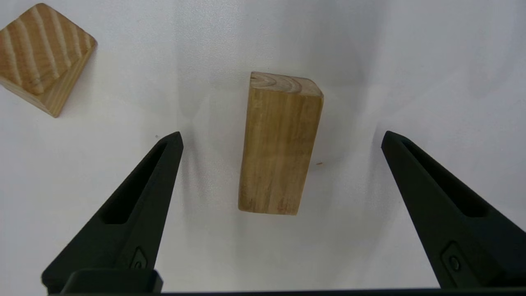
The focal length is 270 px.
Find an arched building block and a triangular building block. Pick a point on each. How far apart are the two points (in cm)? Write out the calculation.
Arched building block: pixel (280, 144), depth ~ 11.0 cm
Triangular building block: pixel (41, 57), depth ~ 10.9 cm
Gap in the image plane ~ 10.5 cm
Depth gap = 11.0 - 10.9 = 0.1 cm
Straight-line distance = sqrt(gap in the image plane**2 + depth gap**2) = sqrt(10.5**2 + 0.1**2) = 10.5 cm
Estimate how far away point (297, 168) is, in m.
0.116
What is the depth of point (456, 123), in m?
0.139
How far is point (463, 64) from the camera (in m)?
0.125
